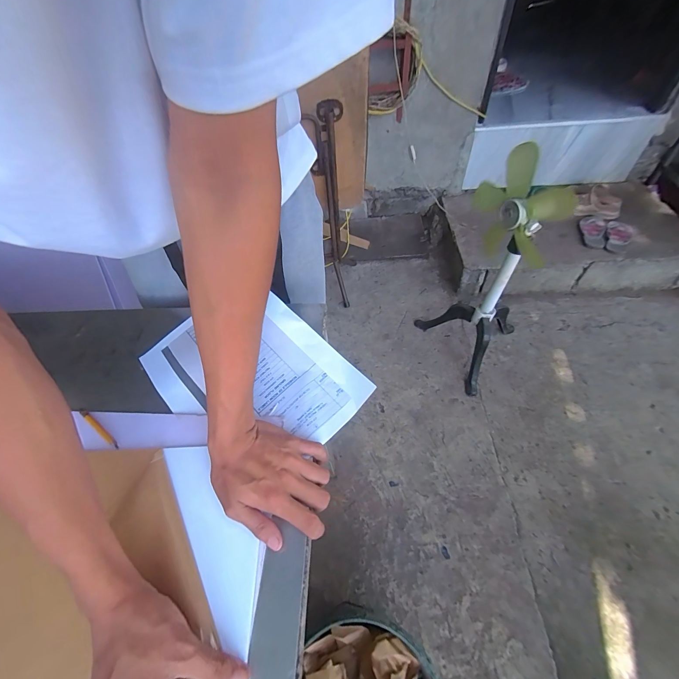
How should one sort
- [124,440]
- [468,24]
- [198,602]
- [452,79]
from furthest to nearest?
[452,79] → [468,24] → [124,440] → [198,602]

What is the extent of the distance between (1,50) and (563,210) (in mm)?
1023

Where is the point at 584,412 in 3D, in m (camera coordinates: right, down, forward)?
(0.855, 0.252, 1.137)

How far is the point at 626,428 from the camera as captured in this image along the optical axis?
1.101 m

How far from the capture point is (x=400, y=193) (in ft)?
6.171

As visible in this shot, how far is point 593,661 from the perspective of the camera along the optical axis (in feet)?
2.576

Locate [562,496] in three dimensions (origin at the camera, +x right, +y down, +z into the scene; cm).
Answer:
(67.3, 47.4, 98.7)

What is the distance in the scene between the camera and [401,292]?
5.273 feet

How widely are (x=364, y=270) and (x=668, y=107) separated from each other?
1906 mm

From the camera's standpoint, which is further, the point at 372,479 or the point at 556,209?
the point at 372,479

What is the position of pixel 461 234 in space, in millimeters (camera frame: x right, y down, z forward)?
(614, -536, 1609)

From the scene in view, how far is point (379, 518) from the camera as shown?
986mm

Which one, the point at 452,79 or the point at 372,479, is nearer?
the point at 372,479

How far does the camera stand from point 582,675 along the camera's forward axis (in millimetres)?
770

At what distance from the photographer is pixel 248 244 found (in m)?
0.217

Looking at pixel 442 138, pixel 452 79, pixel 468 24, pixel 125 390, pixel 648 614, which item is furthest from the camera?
pixel 442 138

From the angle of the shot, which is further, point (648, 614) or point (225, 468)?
point (648, 614)

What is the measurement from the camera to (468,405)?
3.905ft

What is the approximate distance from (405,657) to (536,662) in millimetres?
456

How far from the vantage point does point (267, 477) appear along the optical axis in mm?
319

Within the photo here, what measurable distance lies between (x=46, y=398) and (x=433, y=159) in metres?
1.884

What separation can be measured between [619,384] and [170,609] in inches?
59.23

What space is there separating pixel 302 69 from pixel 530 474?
121.7 centimetres
